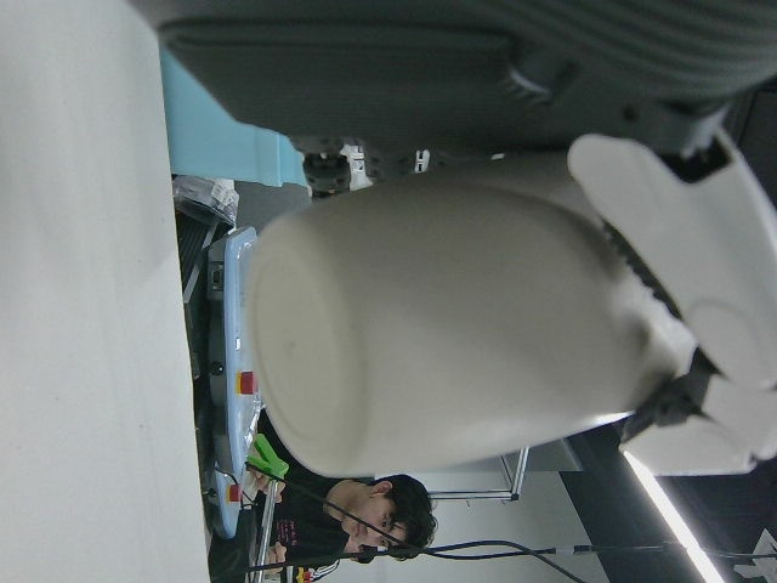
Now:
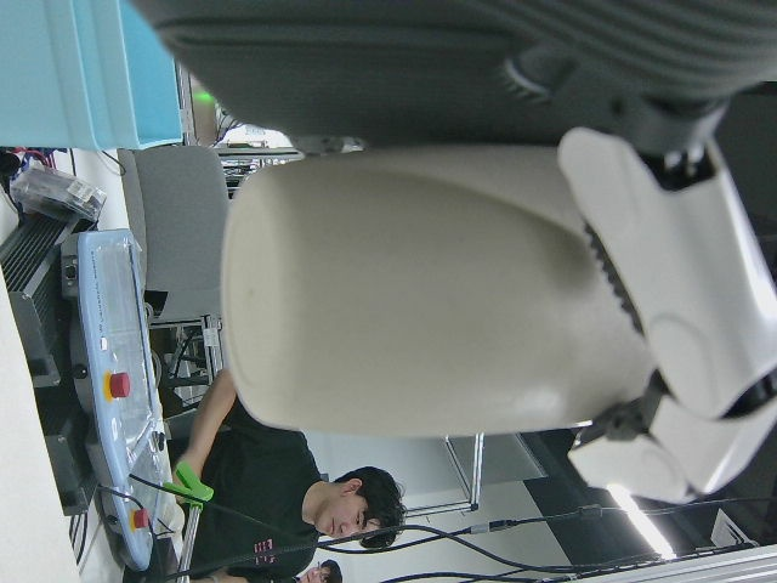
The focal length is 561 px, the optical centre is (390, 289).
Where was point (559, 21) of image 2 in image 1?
on the gripper
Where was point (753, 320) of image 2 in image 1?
out of view
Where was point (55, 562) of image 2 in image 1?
[196, 547]
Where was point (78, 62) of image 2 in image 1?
hidden
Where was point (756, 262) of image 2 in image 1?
out of view
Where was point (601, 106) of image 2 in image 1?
on the gripper
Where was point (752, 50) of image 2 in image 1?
on the gripper
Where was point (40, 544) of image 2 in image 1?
[189, 532]
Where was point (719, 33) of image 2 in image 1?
on the gripper
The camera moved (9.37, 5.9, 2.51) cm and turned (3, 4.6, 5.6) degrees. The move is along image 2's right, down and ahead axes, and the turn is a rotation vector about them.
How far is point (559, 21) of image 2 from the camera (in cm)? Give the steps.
Match in image 1: it moves with the camera, so can't triangulate
Estimated depth: about 6.1 cm
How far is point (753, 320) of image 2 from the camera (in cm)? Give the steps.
Match in image 1: out of view, so can't triangulate
Estimated depth: about 7.8 cm
